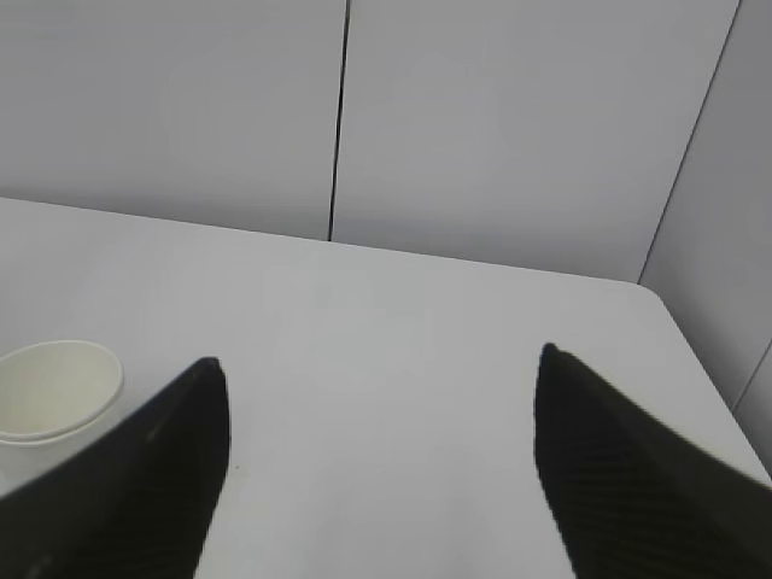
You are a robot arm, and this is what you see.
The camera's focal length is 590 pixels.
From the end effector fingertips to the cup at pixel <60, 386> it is 297 millimetres.
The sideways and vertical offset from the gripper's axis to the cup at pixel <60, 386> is 183 millimetres left and 133 millimetres down.
